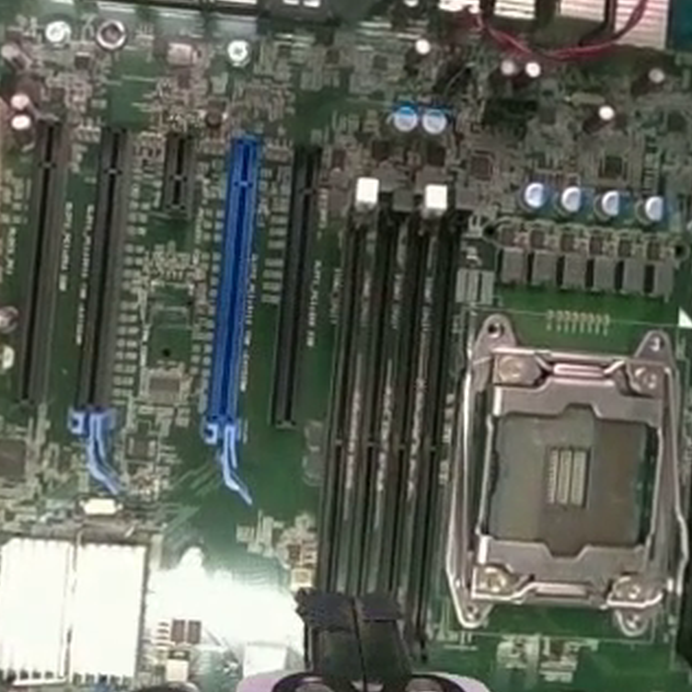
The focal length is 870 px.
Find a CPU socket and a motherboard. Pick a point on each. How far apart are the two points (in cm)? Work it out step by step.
CPU socket: pixel (563, 476), depth ≈ 28.5 cm
Motherboard: pixel (261, 312), depth ≈ 28.0 cm
Gap across the image ≈ 11.4 cm
Depth gap = 28.5 - 28.0 = 0.5 cm
Distance = sqrt(gap across the image^2 + depth gap^2) = sqrt(11.4^2 + 0.5^2) = 11.4 cm
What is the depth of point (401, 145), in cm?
28.5
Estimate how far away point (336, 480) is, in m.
0.281
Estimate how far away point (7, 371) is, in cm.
27.4
